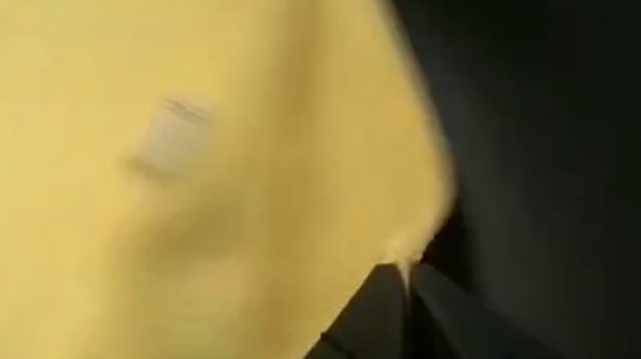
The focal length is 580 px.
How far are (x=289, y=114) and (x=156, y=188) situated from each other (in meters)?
0.048

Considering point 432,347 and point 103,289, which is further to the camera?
point 103,289

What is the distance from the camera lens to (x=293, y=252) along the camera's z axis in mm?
153

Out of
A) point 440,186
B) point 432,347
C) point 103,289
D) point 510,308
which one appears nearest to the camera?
point 432,347

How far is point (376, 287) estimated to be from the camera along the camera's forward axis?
9.3 cm

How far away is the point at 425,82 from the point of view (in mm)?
161

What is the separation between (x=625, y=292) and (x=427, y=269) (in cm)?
4.6

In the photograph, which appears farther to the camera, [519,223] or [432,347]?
[519,223]

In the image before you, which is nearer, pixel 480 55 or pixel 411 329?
pixel 411 329

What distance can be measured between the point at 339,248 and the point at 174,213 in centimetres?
5.4

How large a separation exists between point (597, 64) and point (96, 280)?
15.4 cm

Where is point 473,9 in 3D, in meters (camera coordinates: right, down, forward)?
(0.044, -0.049, 0.165)

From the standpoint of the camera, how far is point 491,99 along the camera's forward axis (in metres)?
0.149

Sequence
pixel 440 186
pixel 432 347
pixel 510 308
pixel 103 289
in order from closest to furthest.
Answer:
1. pixel 432 347
2. pixel 510 308
3. pixel 440 186
4. pixel 103 289

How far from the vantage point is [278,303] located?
149 mm

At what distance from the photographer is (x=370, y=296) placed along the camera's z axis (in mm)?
88

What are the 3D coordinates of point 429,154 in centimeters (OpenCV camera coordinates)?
(2.9, -0.6, 15.0)

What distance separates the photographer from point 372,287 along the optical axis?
0.093 metres

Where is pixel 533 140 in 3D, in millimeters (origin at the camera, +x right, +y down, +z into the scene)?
(52, -10, 138)

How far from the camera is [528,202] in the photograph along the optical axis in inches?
5.17

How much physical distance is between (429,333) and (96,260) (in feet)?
0.426

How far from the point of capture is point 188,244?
0.547 feet

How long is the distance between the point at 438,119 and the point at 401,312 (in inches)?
3.22
